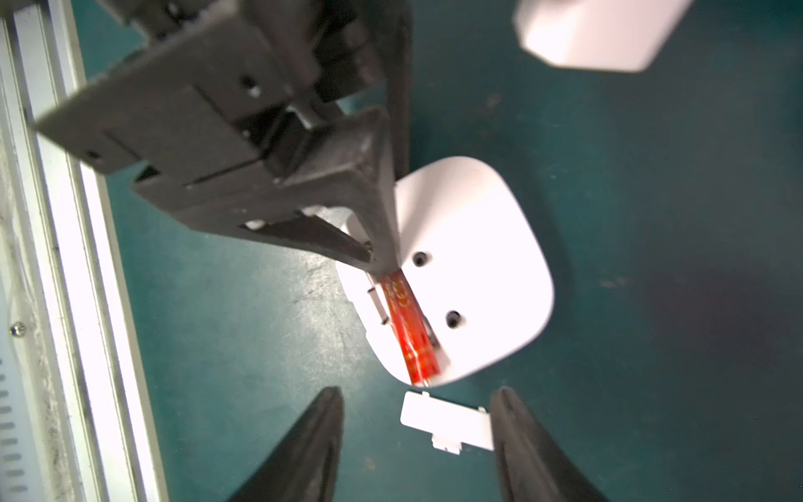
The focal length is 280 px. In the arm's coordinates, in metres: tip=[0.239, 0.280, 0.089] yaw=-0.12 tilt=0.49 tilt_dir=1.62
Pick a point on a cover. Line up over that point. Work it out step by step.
Cover: pixel (448, 420)
Where the gripper would land: (424, 360)
Error right in the picture ≈ 0.015 m
Error up in the picture ≈ -0.047 m
Picture right, in the arm's axes = (cos(yaw), sin(yaw)) = (cos(-0.12), sin(-0.12)) = (0.993, -0.120)
Picture up, in the arm's axes = (-sin(yaw), cos(yaw)) = (0.120, 0.993)
Move = error right * picture right + error up * picture up = 0.015 * (0.993, -0.120) + (-0.047) * (0.120, 0.993) = (0.009, -0.048) m
New position = tip + move = (0.239, 0.280) + (0.009, -0.048) = (0.248, 0.232) m
Distance to move = sqrt(0.009^2 + (-0.048)^2) = 0.049 m
Lined up already (within 0.02 m)? 0.049 >= 0.02, so no
